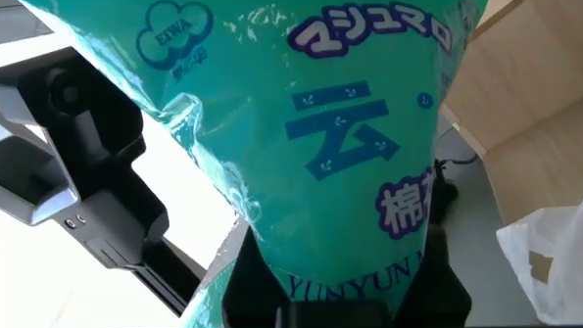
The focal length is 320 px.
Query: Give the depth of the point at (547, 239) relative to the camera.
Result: 402 mm
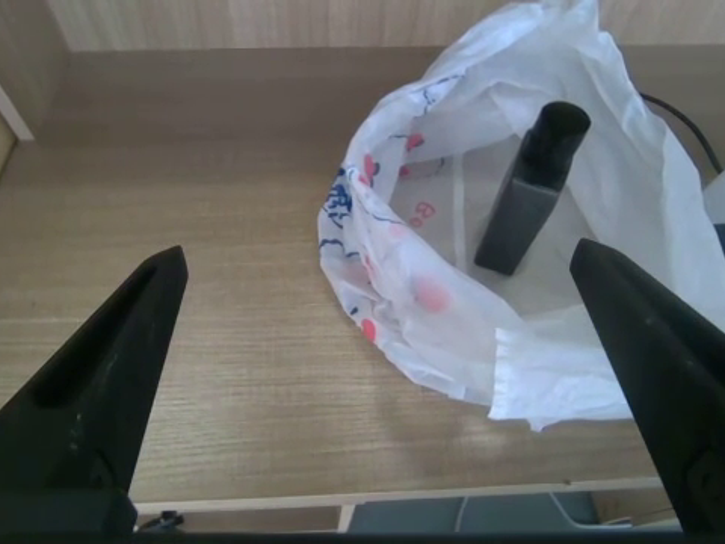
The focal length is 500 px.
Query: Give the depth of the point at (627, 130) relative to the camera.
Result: 381 mm
